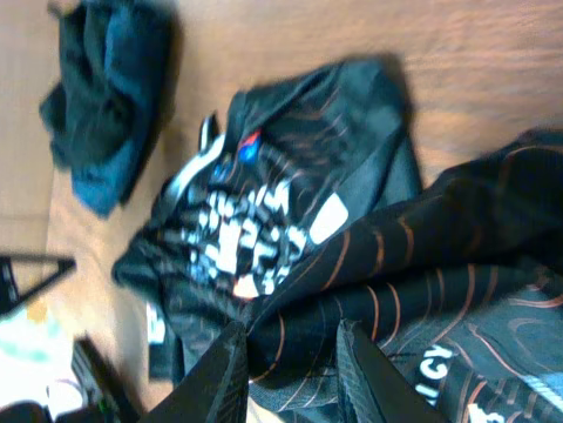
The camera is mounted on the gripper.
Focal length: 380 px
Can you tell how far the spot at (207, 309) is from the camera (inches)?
The camera is 15.7 inches from the spot at (207, 309).
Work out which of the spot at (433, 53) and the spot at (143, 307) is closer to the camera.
The spot at (433, 53) sits closer.
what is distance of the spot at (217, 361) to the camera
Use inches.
2.8 inches.
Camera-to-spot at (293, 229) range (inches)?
12.8 inches from the camera.
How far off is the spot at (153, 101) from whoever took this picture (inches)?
Close to 19.7 inches.
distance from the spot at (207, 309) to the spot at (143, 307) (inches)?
Somewhere around 7.4 inches.
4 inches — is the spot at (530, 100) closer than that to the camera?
no
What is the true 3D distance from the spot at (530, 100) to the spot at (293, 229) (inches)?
I'd say 7.5 inches.
